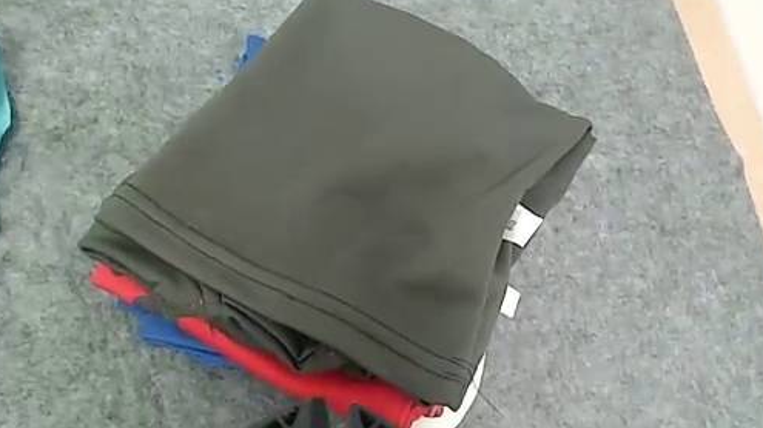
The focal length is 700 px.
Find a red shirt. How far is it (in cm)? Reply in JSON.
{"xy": [253, 356], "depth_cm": 28.3}
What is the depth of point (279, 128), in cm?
28.2
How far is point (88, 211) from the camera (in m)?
0.314
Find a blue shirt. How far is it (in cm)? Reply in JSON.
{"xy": [168, 331], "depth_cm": 29.6}
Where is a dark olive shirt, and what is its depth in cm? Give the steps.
Location: (361, 183)
Endpoints: (193, 115), (508, 276)
Apparent size = √((508 - 193)² + (276 - 115)²) = 354 px
Actual size ≈ 14.2 cm
Distance from the camera = focal length · actual size / apparent size = 700 · 14.2 / 354 = 28.1 cm
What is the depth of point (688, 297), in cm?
39.8
